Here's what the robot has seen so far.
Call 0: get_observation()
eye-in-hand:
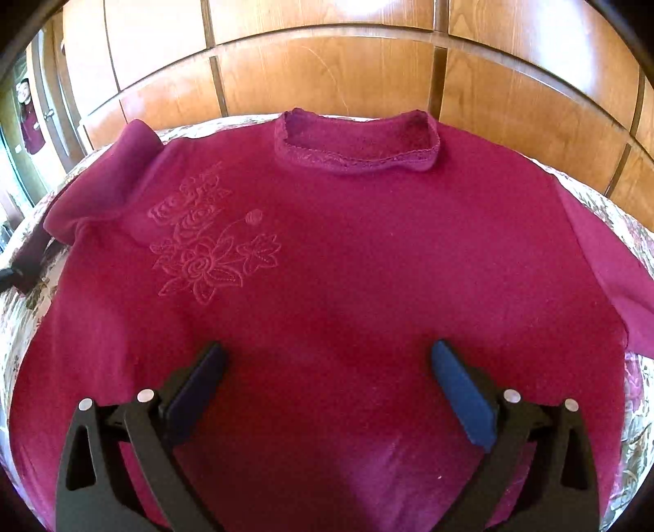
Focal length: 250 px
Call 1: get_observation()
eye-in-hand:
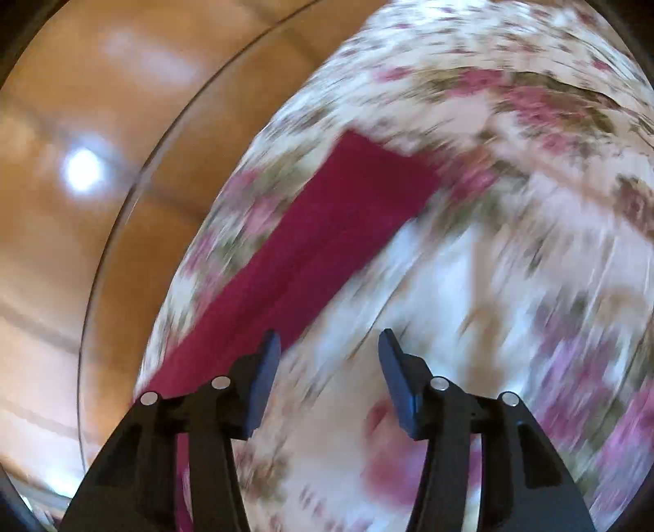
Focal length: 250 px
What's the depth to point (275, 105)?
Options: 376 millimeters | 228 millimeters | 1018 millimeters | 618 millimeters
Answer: 376 millimeters
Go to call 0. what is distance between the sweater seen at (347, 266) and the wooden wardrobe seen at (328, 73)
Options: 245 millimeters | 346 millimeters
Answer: 346 millimeters
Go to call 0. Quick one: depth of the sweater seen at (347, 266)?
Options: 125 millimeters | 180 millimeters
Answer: 125 millimeters
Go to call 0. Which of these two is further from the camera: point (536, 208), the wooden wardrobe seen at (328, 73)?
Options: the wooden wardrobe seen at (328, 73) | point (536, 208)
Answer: the wooden wardrobe seen at (328, 73)
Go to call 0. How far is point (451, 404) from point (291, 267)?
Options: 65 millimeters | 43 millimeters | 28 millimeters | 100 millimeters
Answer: 100 millimeters
